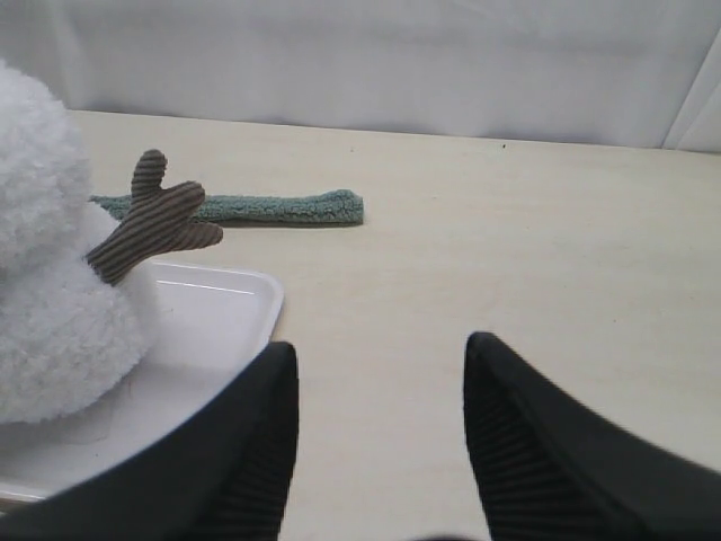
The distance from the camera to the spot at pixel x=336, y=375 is 375 mm.
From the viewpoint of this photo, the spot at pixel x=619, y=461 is 68 mm away.
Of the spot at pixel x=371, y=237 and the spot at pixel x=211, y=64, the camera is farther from the spot at pixel x=211, y=64.
